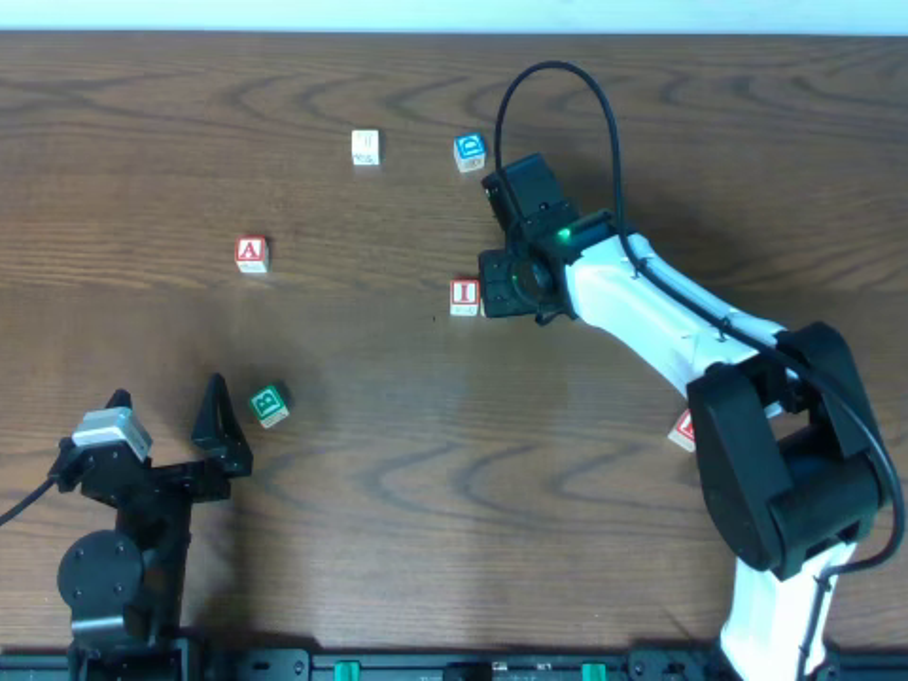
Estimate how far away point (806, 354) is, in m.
0.489
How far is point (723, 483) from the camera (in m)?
0.506
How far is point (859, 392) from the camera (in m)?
0.493
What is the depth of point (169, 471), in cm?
67.5
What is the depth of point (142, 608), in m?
0.607
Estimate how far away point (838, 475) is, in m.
0.498
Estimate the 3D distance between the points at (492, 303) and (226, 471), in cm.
29.4
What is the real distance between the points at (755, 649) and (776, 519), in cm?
19.7
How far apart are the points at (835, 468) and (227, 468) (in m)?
0.462
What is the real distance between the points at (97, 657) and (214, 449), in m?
0.175
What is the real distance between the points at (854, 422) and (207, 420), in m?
0.469
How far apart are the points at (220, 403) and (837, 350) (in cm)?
48.4
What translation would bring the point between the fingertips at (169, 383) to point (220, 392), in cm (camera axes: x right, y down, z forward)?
4.8, 0.7, -1.4
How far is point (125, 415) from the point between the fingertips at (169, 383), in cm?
5.1
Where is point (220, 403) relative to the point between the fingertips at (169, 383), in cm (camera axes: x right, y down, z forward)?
4.8, 1.7, -1.5
